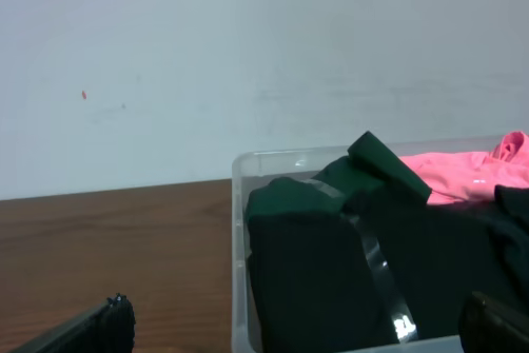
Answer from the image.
Operator: How far must the jaws travel forward to reach the level of the pink garment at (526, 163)? Tell me briefly.
Robot: Something like 0.288 meters.
Operator: Does the pink garment lie on the left-hand or right-hand side of the gripper? Tell me briefly.
Robot: I'm going with right.
